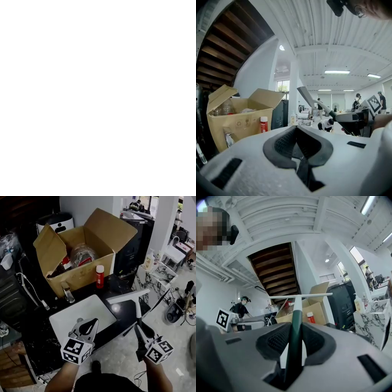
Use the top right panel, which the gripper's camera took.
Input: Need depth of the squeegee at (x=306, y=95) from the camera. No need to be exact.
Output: 20 cm
